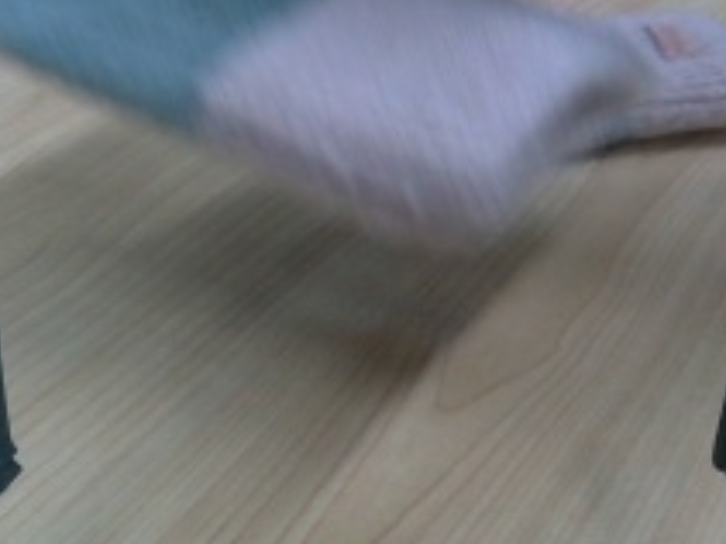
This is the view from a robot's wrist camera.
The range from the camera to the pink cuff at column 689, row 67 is 26.3 cm.
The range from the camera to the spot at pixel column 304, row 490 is 15.0 cm.
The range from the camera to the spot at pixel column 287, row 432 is 16.2 cm.
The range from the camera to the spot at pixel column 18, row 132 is 27.7 cm.
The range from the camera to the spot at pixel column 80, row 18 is 14.1 cm.
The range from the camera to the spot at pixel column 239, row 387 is 17.3 cm.
